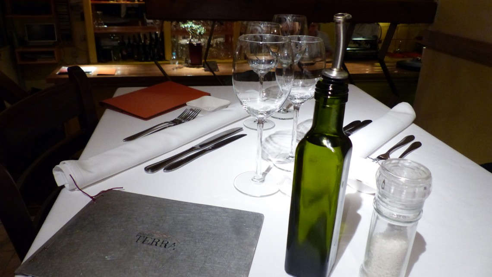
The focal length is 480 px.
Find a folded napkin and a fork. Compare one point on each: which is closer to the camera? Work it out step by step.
Folded napkin: at (141, 149), depth ≈ 71.9 cm
Fork: at (165, 125), depth ≈ 84.2 cm
Depths: 71.9 < 84.2
Answer: folded napkin
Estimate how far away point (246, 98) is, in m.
0.64
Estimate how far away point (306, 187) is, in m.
0.50
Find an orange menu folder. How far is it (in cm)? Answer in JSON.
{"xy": [153, 100], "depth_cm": 96.2}
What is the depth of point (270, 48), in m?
0.60
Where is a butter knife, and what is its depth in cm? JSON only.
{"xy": [191, 150], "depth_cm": 75.5}
